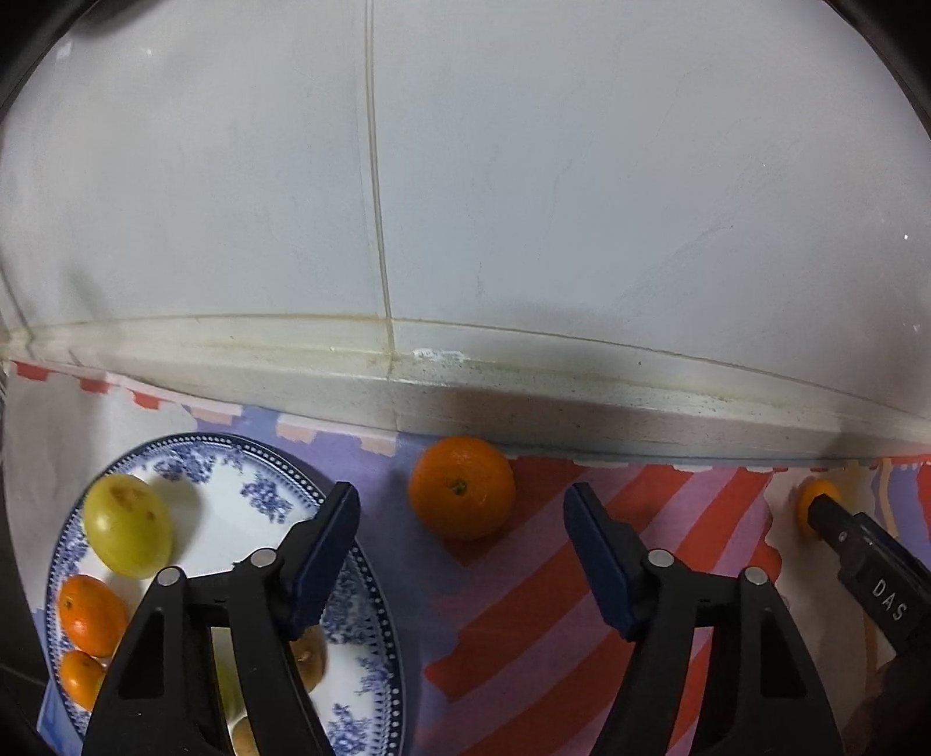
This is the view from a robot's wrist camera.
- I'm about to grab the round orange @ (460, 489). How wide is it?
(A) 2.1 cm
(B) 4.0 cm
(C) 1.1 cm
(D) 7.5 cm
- B
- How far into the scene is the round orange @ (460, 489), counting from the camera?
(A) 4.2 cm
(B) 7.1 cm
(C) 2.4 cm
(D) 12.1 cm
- D
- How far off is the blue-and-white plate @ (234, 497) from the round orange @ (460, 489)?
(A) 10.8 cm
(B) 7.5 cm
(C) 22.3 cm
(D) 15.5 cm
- A
